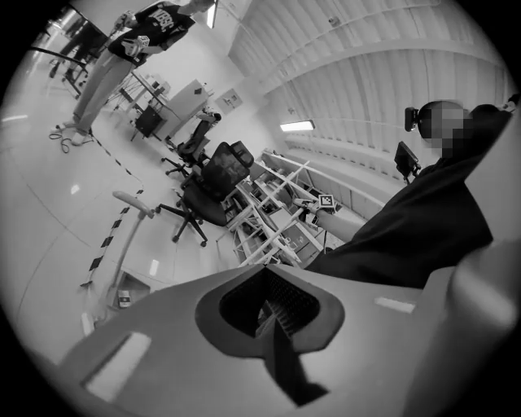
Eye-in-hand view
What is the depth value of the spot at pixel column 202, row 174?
1.30 meters
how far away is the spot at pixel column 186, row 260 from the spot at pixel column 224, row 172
1.04 meters
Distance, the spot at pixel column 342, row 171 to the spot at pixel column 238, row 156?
2.31 meters
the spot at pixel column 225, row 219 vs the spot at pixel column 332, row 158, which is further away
The spot at pixel column 332, row 158
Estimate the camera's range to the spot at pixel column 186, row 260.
1.01 meters
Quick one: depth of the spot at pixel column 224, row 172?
1.42 meters
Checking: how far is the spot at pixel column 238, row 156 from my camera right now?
1.44 meters
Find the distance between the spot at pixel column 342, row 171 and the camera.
2.42 meters
